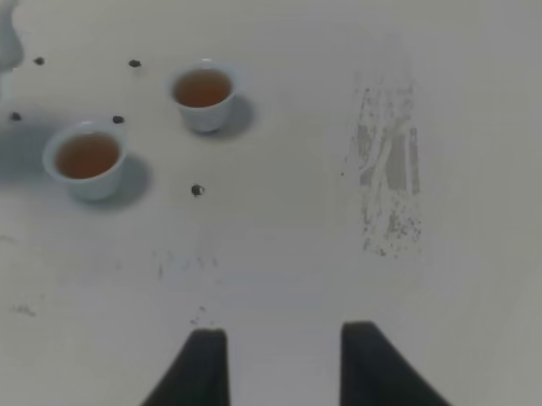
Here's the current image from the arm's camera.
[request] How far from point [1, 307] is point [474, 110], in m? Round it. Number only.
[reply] 0.38
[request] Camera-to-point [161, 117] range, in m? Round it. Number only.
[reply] 0.53
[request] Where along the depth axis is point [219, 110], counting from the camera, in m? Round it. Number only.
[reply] 0.49
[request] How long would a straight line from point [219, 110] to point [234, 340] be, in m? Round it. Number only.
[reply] 0.18
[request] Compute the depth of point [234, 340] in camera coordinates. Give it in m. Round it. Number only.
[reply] 0.40
